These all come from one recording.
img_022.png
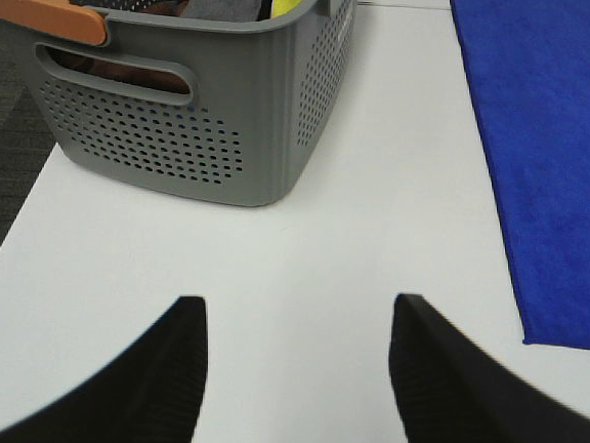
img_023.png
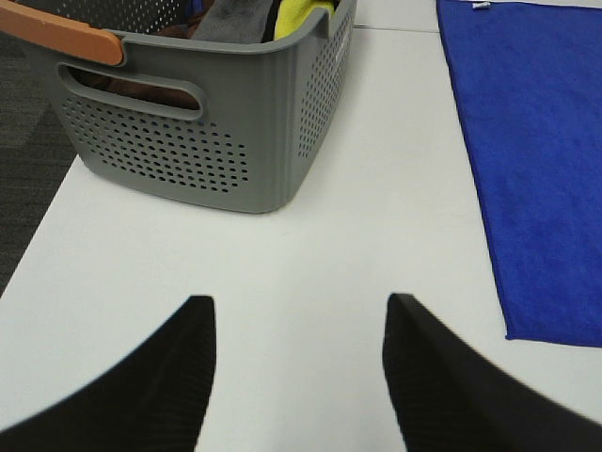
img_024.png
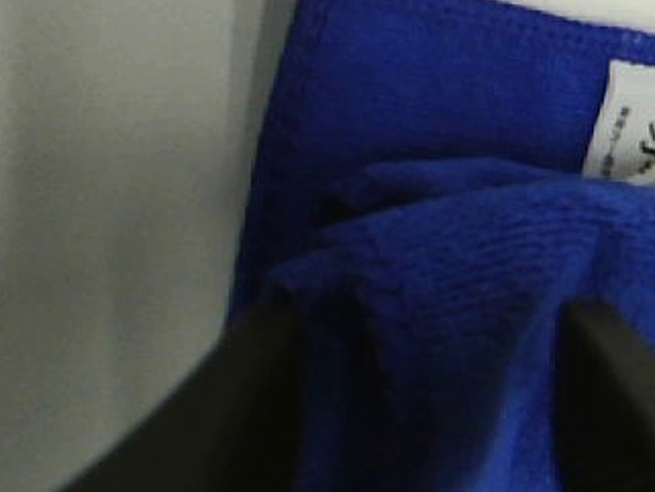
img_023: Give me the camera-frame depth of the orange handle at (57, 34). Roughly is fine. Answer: 13 inches
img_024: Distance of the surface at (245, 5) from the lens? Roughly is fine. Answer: 6 inches
